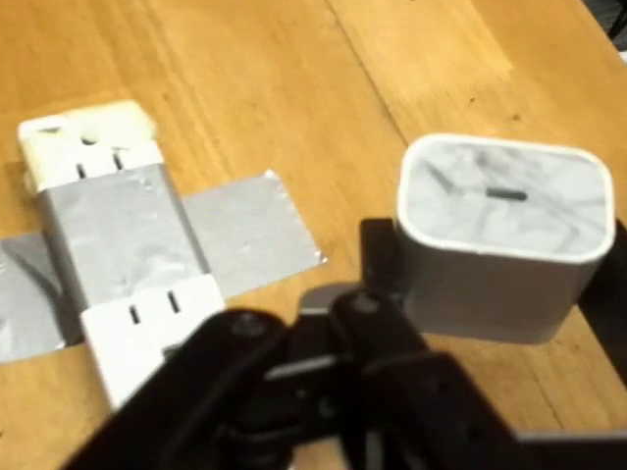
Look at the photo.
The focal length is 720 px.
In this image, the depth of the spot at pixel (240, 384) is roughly 106 millimeters.
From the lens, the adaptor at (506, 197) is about 143 millimeters away.
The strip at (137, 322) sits 236 millimeters from the camera.
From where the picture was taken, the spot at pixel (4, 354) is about 252 millimeters away.
